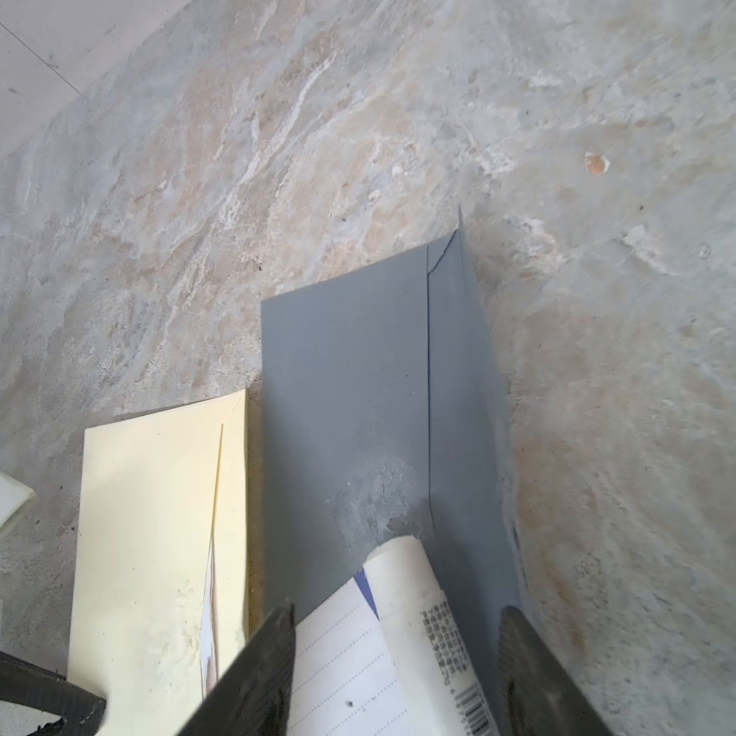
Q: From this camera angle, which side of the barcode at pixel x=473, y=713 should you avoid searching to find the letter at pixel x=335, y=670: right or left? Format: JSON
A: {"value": "right"}
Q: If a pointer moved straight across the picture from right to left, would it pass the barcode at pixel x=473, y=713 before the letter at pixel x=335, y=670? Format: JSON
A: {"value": "yes"}
